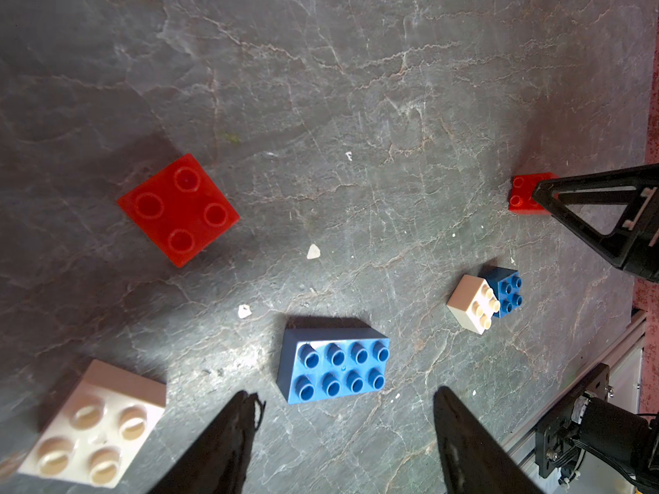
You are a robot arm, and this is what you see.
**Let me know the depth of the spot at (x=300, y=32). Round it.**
about 15 centimetres

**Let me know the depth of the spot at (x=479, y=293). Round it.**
about 22 centimetres

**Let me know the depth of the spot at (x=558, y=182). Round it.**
about 22 centimetres

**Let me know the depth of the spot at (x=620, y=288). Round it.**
about 43 centimetres

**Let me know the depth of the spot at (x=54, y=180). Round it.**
about 11 centimetres

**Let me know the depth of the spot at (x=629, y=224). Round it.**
about 18 centimetres

